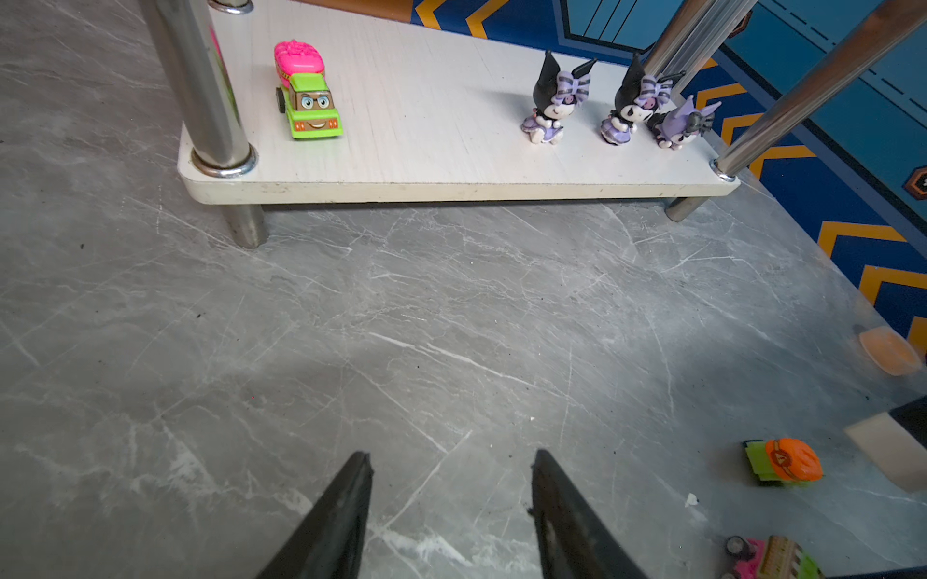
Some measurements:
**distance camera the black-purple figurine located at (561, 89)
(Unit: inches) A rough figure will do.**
about 9 in

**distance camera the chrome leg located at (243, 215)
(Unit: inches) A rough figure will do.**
about 8 in

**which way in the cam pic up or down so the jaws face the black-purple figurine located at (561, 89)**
up

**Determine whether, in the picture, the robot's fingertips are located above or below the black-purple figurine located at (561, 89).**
below

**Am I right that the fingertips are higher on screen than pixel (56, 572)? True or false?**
true

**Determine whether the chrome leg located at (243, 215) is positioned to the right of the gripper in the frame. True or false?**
false

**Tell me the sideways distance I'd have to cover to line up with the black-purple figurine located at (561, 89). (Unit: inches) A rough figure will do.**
3 in to the right

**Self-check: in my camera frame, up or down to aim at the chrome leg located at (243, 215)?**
up

